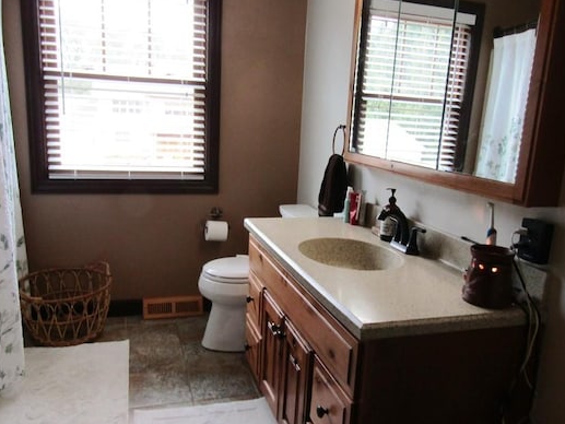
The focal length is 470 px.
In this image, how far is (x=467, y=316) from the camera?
49.1 inches

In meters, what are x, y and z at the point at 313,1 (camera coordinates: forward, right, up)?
(3.02, 0.19, 1.33)

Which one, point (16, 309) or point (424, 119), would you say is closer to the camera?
point (424, 119)

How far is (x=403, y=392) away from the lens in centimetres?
126

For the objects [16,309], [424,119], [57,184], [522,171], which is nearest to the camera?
[522,171]

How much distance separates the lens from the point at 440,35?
1.69 meters

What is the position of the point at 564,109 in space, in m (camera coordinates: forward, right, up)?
(1.22, 0.73, 0.26)

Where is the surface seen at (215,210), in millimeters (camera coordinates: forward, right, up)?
(3186, -451, 10)

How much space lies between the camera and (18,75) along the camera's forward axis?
8.98 ft

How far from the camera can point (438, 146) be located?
1678mm

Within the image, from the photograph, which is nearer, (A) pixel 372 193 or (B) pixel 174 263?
(A) pixel 372 193

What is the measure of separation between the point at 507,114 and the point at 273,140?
6.55ft

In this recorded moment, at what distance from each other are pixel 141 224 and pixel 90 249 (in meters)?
0.36

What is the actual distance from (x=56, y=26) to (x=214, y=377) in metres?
2.18

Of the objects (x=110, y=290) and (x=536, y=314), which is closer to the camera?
(x=536, y=314)

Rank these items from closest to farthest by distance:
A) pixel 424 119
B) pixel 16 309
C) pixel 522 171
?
pixel 522 171
pixel 424 119
pixel 16 309

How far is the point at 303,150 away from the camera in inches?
126

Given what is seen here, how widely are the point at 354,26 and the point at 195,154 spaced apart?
1350 millimetres

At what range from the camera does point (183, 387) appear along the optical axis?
2.33 metres

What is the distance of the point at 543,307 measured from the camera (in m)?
1.30

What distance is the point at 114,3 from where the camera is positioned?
2811 millimetres

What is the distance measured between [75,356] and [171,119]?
5.01ft

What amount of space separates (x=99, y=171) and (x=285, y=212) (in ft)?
3.94
